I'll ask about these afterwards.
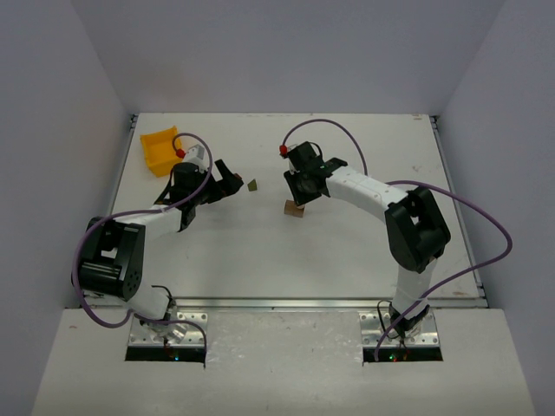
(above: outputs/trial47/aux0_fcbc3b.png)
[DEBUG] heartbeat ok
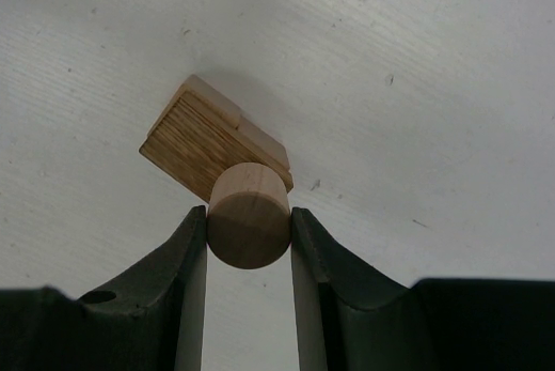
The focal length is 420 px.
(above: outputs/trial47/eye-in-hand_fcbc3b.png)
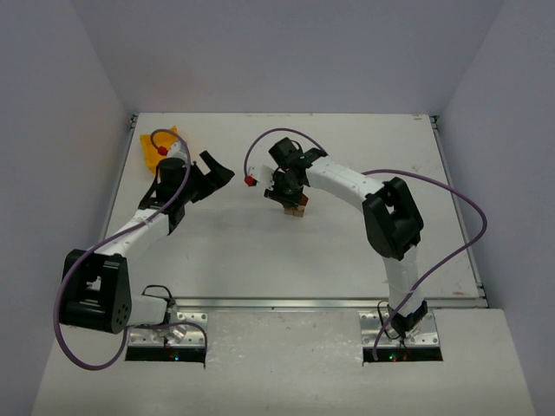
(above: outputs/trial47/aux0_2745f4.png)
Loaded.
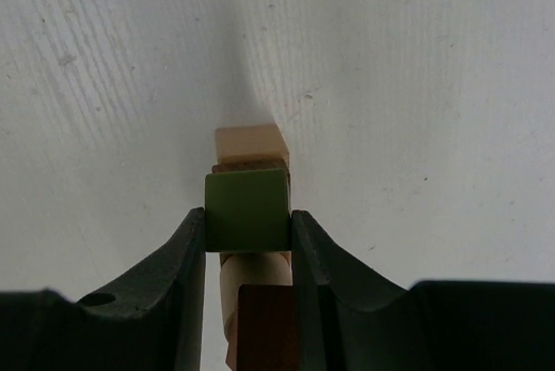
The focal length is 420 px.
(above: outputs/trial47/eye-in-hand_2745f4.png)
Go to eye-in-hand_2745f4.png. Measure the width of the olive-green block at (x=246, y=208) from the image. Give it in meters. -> The width of the olive-green block at (x=246, y=208) is 0.03 m.
